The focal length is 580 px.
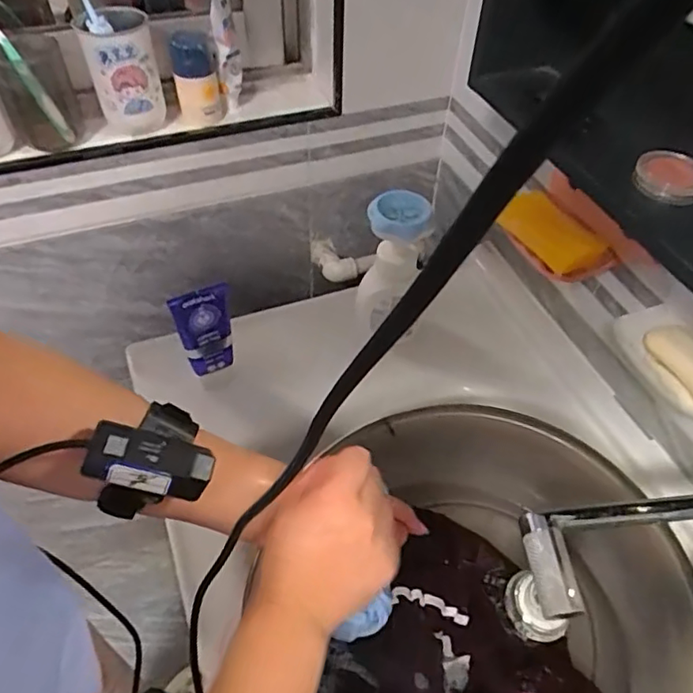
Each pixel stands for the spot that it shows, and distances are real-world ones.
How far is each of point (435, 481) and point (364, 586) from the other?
11.26 inches

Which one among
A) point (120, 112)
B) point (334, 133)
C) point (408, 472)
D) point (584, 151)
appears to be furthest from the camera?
point (334, 133)

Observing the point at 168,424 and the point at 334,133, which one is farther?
the point at 334,133

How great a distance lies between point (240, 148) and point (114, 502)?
1.765 ft

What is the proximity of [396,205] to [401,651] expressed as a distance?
1.453 feet

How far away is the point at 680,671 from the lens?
1.494 feet

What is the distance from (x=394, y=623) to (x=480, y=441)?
0.188 meters

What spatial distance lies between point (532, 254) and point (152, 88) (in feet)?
1.557

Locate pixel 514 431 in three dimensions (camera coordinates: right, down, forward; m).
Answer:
(0.158, 0.079, 0.533)

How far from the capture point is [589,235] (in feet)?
1.975

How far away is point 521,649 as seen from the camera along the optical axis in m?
0.523

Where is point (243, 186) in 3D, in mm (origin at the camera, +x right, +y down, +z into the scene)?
(-141, -222, 808)

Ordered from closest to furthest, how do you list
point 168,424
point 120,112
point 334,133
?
point 168,424, point 120,112, point 334,133

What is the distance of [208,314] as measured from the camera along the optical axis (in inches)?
23.47

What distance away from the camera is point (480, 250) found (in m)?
0.831

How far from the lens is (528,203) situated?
0.640 metres

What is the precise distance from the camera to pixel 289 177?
824mm

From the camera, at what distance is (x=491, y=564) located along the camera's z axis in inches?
21.94

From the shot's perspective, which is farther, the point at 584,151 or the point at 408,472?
the point at 408,472

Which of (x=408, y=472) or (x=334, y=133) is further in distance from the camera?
(x=334, y=133)

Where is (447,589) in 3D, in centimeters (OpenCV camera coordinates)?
(9.9, 23.8, 55.7)

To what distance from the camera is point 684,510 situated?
41.8cm

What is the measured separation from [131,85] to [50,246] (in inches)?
9.15
